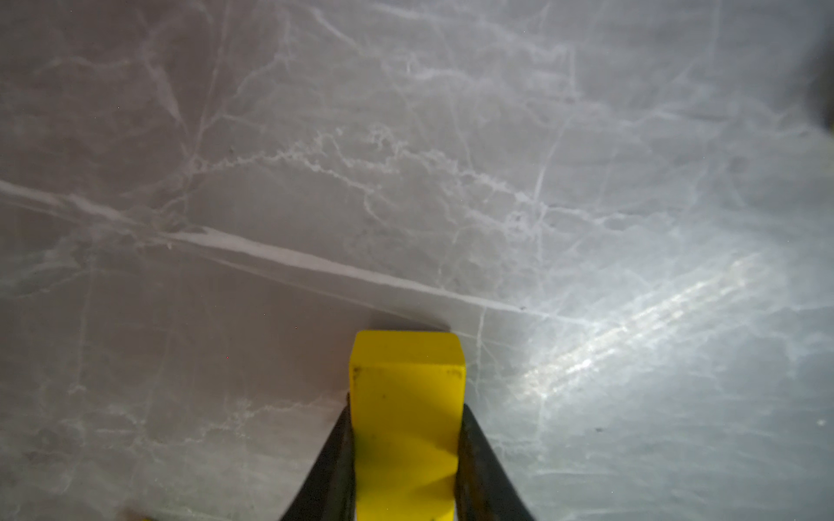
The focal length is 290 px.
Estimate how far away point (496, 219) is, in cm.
7.9
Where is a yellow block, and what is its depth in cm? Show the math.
Pixel: (406, 366)
Edge pixels: (352, 425), (460, 425)
Span in pixels = 460 − 352 = 108 px
Real span ≈ 3.0 cm
Depth = focal length × real span ÷ span in pixels = 290 × 3.0 ÷ 108 = 8.1 cm
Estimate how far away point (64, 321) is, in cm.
11.0
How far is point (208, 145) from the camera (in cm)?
8.4
